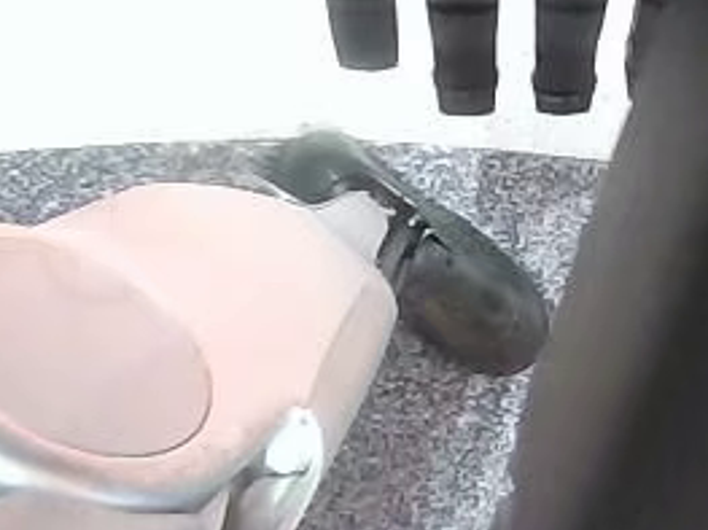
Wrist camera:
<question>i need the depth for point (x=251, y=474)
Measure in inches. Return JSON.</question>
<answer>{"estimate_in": 7.6}</answer>
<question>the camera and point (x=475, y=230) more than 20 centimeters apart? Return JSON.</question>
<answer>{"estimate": true}</answer>
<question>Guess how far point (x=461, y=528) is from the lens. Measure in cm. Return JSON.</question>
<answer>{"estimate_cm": 50.1}</answer>
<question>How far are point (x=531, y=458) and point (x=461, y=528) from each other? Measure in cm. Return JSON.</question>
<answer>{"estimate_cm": 42.8}</answer>
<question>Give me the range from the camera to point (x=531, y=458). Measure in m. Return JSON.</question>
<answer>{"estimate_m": 0.097}</answer>
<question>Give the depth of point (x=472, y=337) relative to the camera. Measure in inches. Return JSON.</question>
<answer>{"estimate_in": 18.5}</answer>
